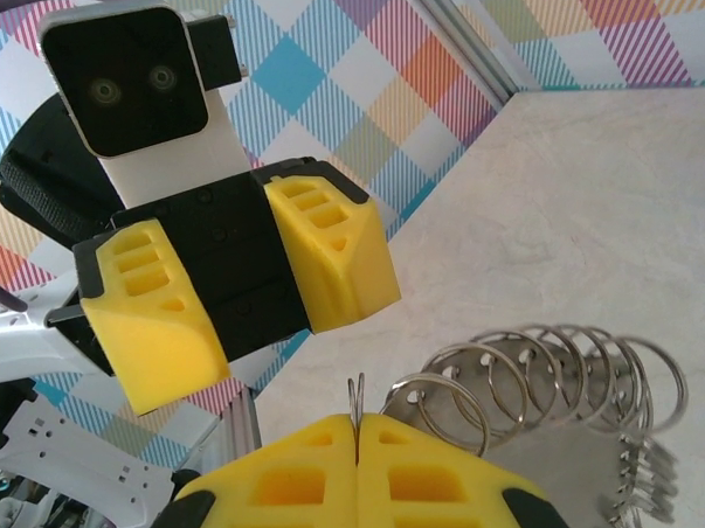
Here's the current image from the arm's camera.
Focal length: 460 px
How do the surface at <21, 56> and the surface at <566, 305> compare, which is closer to the camera?
Answer:
the surface at <566, 305>
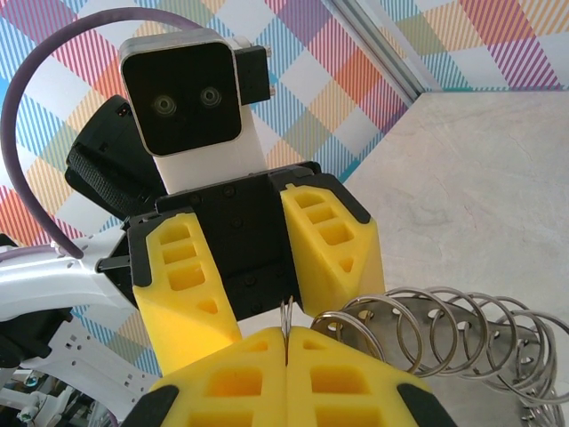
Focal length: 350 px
How do the surface at <537, 45> and the surface at <195, 309> compare, which is closer to the camera?
Answer:
the surface at <195, 309>
